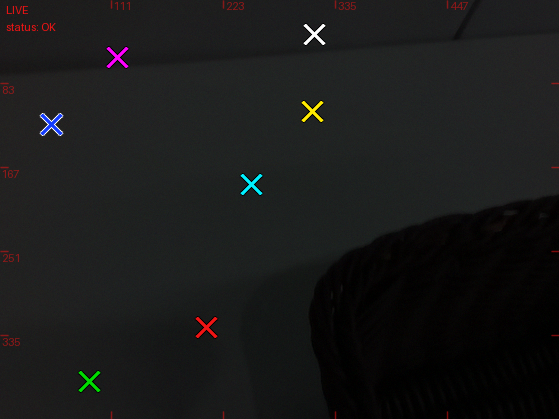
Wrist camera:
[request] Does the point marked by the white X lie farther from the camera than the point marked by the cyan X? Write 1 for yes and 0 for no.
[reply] 1
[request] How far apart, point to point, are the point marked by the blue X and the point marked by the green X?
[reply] 6.5 inches
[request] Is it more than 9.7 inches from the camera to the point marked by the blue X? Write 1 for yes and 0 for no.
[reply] 1
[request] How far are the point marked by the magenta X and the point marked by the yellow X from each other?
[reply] 5.3 inches
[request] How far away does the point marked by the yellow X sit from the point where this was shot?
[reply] 18.4 inches
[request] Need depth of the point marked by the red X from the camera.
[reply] 14.3 inches
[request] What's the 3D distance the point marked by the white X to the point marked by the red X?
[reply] 9.5 inches
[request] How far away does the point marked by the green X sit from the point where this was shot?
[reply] 13.2 inches
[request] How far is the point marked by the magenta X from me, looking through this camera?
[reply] 18.1 inches
